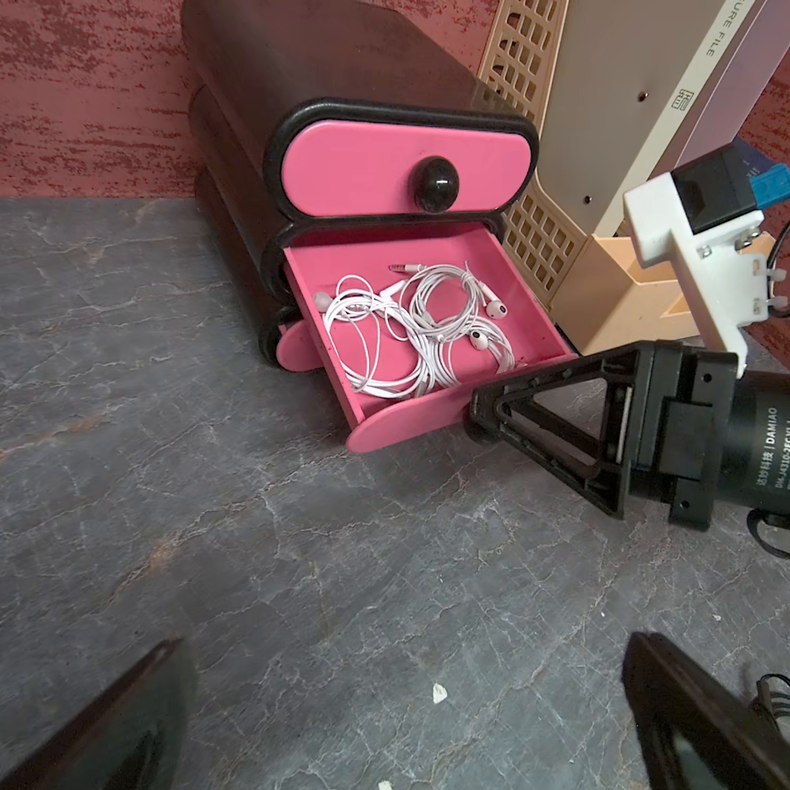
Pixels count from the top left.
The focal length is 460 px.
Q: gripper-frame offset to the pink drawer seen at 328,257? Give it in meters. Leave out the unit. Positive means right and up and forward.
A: [-0.056, 0.029, 0.259]
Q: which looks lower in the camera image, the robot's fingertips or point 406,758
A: Point 406,758.
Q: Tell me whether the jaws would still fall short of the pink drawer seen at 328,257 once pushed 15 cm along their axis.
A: Yes.
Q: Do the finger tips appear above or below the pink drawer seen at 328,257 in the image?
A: Below.
